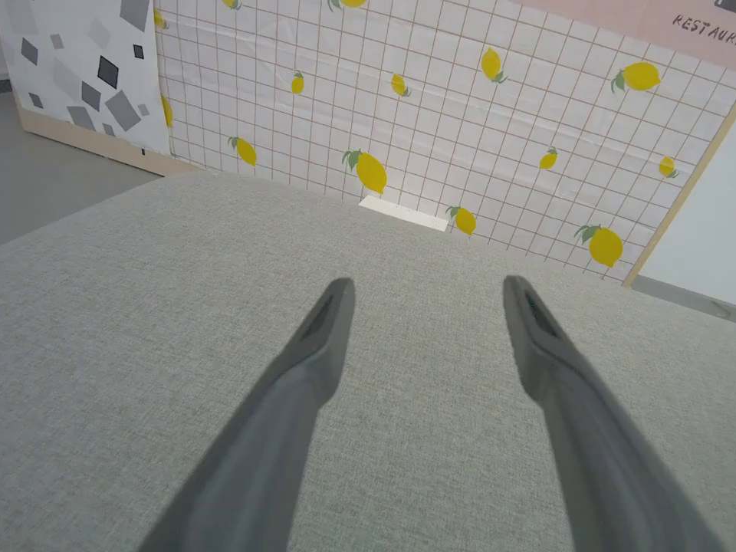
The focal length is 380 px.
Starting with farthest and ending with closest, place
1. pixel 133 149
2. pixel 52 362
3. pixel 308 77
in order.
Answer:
1. pixel 133 149
2. pixel 308 77
3. pixel 52 362

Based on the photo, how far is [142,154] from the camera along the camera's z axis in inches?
46.39

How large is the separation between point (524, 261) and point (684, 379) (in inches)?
7.02

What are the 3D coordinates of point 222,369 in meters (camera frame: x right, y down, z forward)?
(-0.083, 0.054, 0.230)

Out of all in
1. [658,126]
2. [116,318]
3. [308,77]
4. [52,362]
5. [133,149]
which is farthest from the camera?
[133,149]

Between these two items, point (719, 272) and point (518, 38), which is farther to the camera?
point (719, 272)

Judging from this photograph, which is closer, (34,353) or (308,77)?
(34,353)

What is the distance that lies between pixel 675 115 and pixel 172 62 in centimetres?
115.9

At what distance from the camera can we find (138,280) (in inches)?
11.14

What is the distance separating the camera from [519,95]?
74.0 centimetres

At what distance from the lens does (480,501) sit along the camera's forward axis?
185 mm

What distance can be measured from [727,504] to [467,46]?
805 millimetres

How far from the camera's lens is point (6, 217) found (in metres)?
0.963

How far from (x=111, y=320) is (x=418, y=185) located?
77.2 cm

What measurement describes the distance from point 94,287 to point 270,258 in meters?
0.119

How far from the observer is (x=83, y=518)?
0.540ft

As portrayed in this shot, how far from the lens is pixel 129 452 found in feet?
0.614

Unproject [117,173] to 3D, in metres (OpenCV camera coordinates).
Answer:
(-0.747, -0.309, 1.193)

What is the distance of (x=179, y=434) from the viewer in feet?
0.647

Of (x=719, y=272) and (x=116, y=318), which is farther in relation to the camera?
(x=719, y=272)

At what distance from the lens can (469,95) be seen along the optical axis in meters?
0.773

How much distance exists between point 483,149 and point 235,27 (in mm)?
628

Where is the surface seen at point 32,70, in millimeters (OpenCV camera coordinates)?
(-976, -597, 1136)
